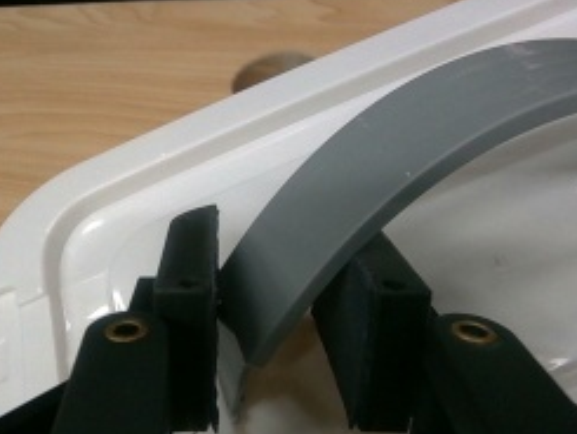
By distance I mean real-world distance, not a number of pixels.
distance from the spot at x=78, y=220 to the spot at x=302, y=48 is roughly 19.5 cm
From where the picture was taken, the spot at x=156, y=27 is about 33.1 cm away.
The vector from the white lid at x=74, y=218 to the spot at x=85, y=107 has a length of 17.6 cm.
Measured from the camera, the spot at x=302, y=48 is 29.3 cm away.
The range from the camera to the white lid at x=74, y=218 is 13.4 cm.
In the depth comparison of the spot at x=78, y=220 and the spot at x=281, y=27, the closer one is the spot at x=78, y=220.
